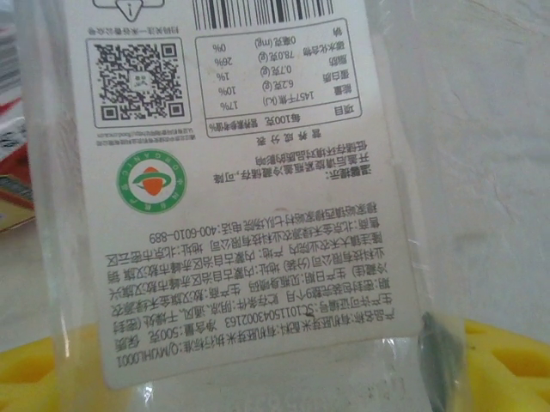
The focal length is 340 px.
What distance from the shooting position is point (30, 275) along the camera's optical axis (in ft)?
0.56

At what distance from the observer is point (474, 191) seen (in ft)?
0.59

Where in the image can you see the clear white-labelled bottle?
(241, 215)

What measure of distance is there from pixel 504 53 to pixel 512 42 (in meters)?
0.01

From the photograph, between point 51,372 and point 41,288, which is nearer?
point 51,372

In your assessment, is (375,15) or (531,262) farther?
(375,15)

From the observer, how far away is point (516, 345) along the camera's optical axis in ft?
0.23

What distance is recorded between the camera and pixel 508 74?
20.0cm

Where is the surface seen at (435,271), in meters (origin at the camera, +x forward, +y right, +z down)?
(0.168, 0.082, 0.032)

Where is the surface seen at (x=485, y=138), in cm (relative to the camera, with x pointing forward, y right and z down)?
(18.8, 12.1, -3.9)

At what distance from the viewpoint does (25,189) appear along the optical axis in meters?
0.14

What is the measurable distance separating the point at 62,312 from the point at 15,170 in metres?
0.07

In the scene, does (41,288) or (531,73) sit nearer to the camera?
(41,288)

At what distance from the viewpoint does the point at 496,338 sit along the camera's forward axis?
2.89 inches

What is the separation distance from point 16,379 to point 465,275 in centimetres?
17.9

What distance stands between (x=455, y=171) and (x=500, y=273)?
0.187 feet

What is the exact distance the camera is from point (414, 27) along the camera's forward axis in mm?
211

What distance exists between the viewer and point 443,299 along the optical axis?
0.17m
